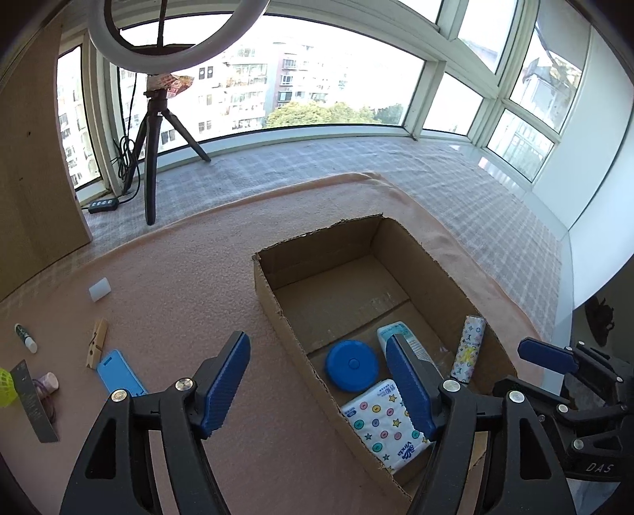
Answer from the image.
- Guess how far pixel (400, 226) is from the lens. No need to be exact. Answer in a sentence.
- Pixel (400, 226) sits 27 centimetres from the camera.
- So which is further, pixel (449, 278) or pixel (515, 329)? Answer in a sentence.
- Between pixel (449, 278) and pixel (515, 329), the more distant from the lens is pixel (515, 329).
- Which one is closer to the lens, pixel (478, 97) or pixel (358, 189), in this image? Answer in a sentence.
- Between pixel (478, 97) and pixel (358, 189), the lens is nearest to pixel (358, 189).
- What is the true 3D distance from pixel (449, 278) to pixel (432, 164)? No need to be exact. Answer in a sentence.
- The distance of pixel (449, 278) from pixel (432, 164) is about 54 centimetres.
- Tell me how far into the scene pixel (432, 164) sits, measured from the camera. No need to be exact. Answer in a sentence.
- Pixel (432, 164) sits 61 centimetres from the camera.
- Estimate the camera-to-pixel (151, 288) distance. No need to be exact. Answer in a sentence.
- Along the camera's viewing axis, pixel (151, 288) is 23 centimetres out.
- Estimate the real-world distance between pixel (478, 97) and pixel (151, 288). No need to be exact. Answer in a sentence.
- The straight-line distance between pixel (478, 97) and pixel (151, 288) is 154 centimetres.
